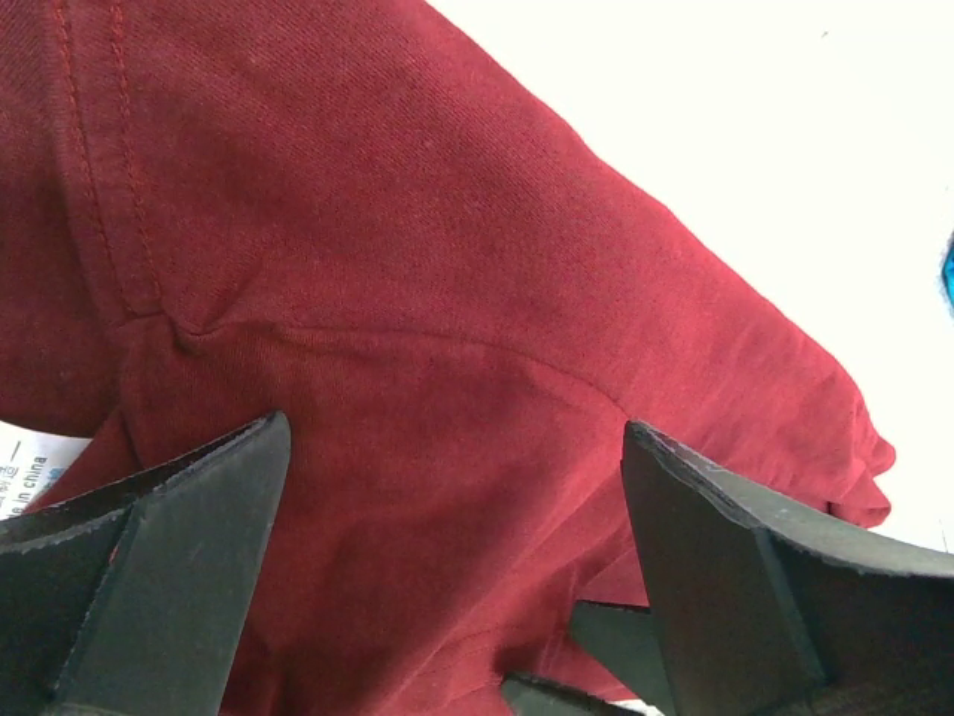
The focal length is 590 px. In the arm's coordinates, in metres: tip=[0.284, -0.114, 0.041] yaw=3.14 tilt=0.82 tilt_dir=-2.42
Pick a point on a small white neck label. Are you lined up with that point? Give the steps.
Small white neck label: pixel (35, 458)
Where the gripper would land if lowered straight down: (402, 399)
Offset right in the image ≈ -0.085 m
Offset up in the image ≈ 0.007 m (measured parallel to the ground, though from here the point appears below the landing spot)
Image right, in the arm's axes = (cos(yaw), sin(yaw)) = (cos(3.14), sin(3.14)) = (-1.000, 0.002)
Image up, in the arm's axes = (-sin(yaw), cos(yaw)) = (-0.002, -1.000)
Move = offset right × image right + offset up × image up = -0.085 × (-1.000, 0.002) + 0.007 × (-0.002, -1.000) = (0.085, -0.007) m
Target = tip + move = (0.284, -0.114) + (0.085, -0.007) = (0.369, -0.121) m
Length of the move = √(0.085² + (-0.007)²) = 0.085 m
Lined up (within 0.02 m)? 0.085 ≥ 0.02, so no
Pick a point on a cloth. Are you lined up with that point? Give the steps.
Cloth: pixel (306, 209)
Where the gripper would land if lowered straight down: (402, 399)
Offset right in the image ≈ -0.024 m
Offset up in the image ≈ 0.054 m
Image right, in the arm's axes = (cos(yaw), sin(yaw)) = (cos(3.14), sin(3.14)) = (-1.000, 0.002)
Image up, in the arm's axes = (-sin(yaw), cos(yaw)) = (-0.002, -1.000)
Move = offset right × image right + offset up × image up = -0.024 × (-1.000, 0.002) + 0.054 × (-0.002, -1.000) = (0.024, -0.054) m
Target = tip + move = (0.284, -0.114) + (0.024, -0.054) = (0.308, -0.168) m
Length of the move = √(0.024² + (-0.054)²) = 0.059 m
Lined up (within 0.02 m)? 0.059 ≥ 0.02, so no
